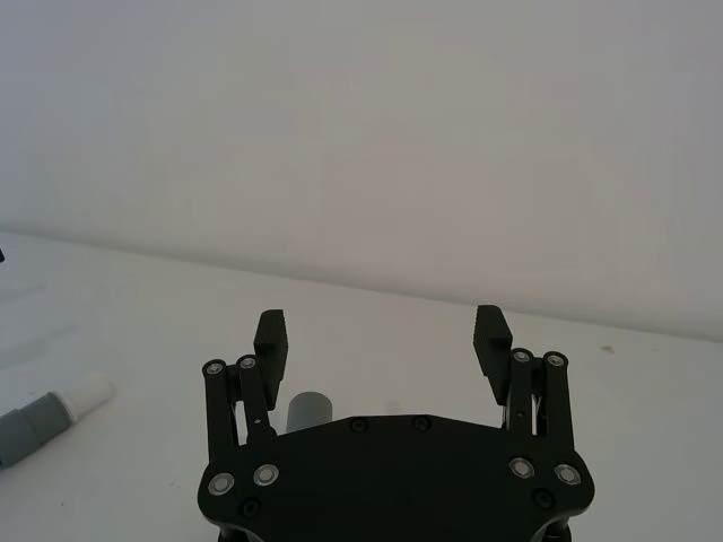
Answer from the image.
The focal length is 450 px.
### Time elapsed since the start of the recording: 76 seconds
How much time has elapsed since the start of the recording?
76 seconds have elapsed since the start of the recording.

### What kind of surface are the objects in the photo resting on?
The objects are resting on a plain white surface.

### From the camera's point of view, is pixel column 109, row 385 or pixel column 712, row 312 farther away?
pixel column 712, row 312

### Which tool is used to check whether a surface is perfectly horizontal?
A spirit level

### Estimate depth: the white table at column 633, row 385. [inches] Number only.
14.0

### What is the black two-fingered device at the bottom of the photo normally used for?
It is normally used for grasping and holding objects.

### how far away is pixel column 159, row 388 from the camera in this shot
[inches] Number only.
13.1

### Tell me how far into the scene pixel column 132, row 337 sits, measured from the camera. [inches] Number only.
15.4

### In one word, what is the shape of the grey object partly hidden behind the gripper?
Cylindrical

